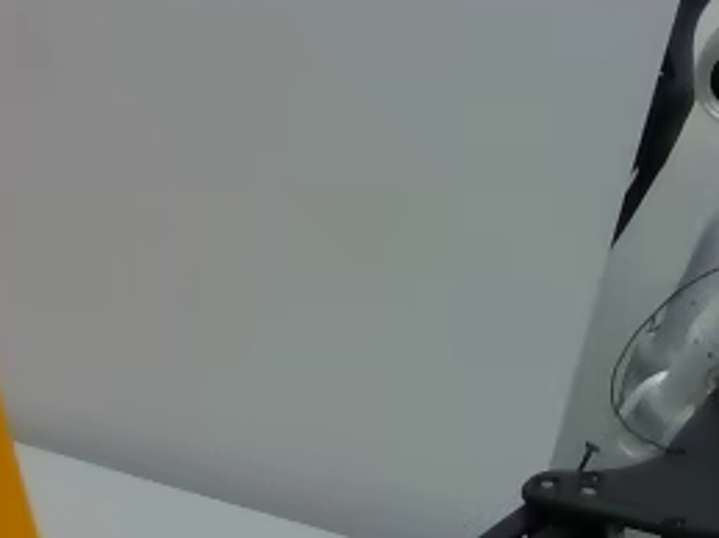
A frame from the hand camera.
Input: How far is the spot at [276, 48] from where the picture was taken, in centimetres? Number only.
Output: 82.0
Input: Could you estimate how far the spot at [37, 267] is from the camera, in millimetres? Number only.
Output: 845
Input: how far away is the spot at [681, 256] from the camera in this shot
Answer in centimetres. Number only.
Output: 270.7
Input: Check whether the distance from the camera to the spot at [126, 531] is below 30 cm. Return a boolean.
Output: false
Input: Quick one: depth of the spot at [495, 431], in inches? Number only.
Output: 32.9
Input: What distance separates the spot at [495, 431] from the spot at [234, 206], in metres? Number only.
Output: 0.170
